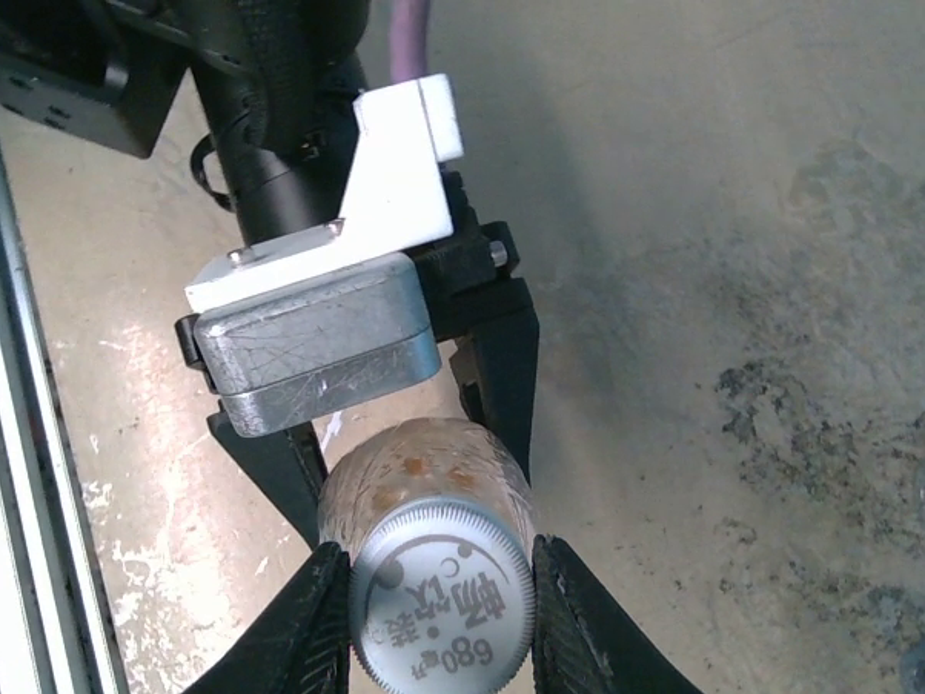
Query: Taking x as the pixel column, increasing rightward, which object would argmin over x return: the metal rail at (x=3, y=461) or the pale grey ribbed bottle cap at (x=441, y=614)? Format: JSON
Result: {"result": "the metal rail"}
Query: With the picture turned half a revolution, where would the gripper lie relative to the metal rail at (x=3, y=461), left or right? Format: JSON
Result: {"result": "left"}
